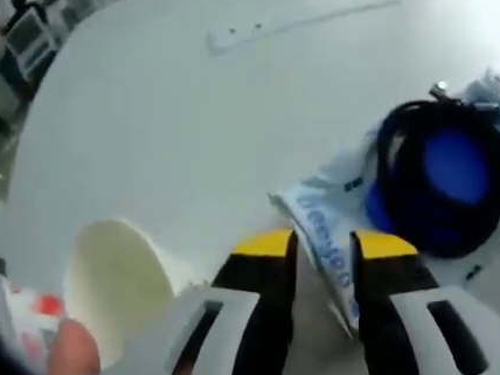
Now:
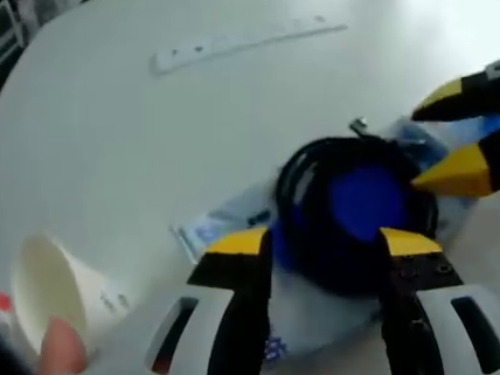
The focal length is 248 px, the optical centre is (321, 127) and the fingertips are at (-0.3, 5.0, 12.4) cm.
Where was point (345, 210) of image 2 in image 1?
[439, 173]
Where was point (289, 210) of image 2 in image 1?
[385, 174]
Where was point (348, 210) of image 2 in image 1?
[442, 173]
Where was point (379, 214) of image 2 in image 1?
[466, 178]
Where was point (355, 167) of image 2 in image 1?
[442, 131]
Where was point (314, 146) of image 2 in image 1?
[403, 110]
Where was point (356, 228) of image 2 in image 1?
[450, 190]
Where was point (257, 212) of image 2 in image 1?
[352, 177]
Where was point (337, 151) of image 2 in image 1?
[426, 115]
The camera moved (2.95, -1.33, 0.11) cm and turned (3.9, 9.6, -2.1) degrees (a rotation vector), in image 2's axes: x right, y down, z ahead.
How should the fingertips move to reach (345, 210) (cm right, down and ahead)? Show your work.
Match in image 1: (439, 173)
Lens distortion: too large to triangulate
Estimated depth ~ 16.1 cm
Right of the camera ~ 1.6 cm
Down from the camera ~ 5.7 cm
Offset = (right, down, depth) - fingertips = (1.6, 5.7, 16.1) - (-0.3, 5.0, 12.4) = (1.9, 0.7, 3.7) cm
Between the fingers? no
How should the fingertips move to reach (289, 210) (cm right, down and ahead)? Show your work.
Match in image 1: (385, 174)
Lens distortion: small
Without the rotation = (385, 174) rotated by (-3.9, -9.6, 2.1) degrees = (341, 192)
Disparity in x = 341 - 289 = 52 px
Pixels from centre = 341 - 321 = 20 px
Depth = (focal length * move right - pixels from centre * move ahead) / disparity = (248 * 2.95 - 20 * 0.11) / 52 = (731.6 - 2.2) / 52 = 729.4 / 52 = 14.0 cm
Right of the camera ~ -1.9 cm
Down from the camera ~ 4.9 cm
Offset = (right, down, depth) - fingertips = (-1.9, 4.9, 14.0) - (-0.3, 5.0, 12.4) = (-1.6, -0.1, 1.6) cm
Between the fingers? no
